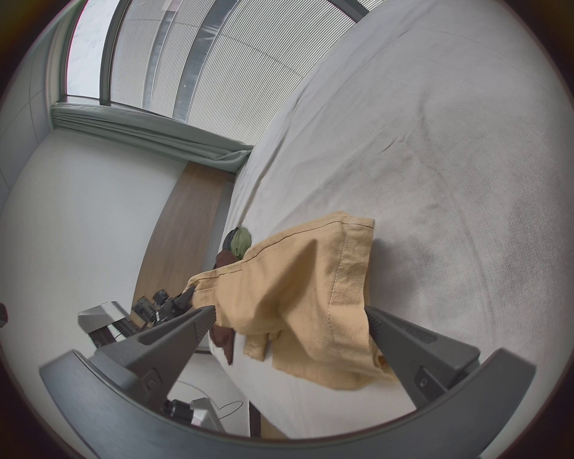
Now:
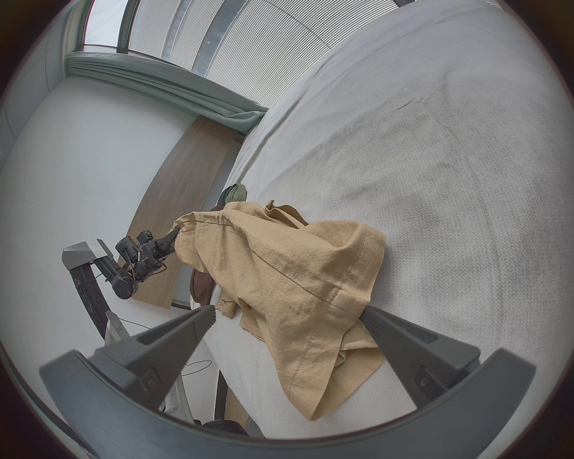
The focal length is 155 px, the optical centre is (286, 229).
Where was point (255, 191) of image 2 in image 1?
[260, 234]
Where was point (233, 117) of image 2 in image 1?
[222, 159]
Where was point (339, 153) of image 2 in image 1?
[337, 198]
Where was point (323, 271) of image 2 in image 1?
moved
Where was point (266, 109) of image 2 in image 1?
[252, 147]
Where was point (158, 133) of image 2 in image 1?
[152, 183]
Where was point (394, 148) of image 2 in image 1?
[387, 193]
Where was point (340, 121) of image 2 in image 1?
[330, 164]
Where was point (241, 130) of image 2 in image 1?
[231, 170]
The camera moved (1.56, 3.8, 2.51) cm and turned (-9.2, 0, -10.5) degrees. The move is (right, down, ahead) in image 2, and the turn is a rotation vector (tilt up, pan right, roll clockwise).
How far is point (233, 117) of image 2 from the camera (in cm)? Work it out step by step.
In image 1: (222, 159)
Lens distortion: too large to triangulate
Depth ≈ 103.2 cm
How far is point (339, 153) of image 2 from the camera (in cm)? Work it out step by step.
In image 1: (337, 198)
Lens distortion: too large to triangulate
Depth ≈ 20.0 cm
